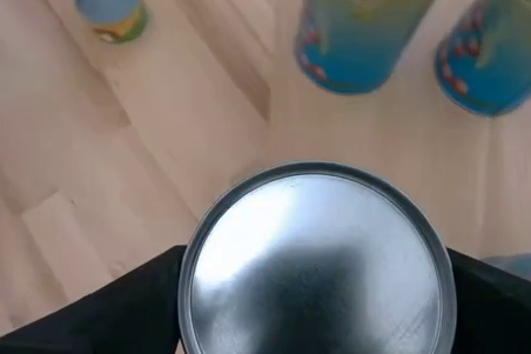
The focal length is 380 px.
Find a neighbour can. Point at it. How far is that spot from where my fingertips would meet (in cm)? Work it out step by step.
Where the fingertips would meet: at (314, 260), depth ≈ 10.9 cm
Neighbour can: at (109, 4), depth ≈ 38.8 cm
Ahead = object depth − fingertip depth = 38.8 − 10.9 = 27.9 cm
Right of the fingertips ≈ -18.1 cm
Down from the fingertips ≈ -21.3 cm
Distance = √(ahead² + right² + down²) = √(27.9² + (-18.1)² + (-21.3)²) = 39.5 cm
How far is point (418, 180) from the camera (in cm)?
23.1
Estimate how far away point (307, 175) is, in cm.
10.7
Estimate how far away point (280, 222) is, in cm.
10.3
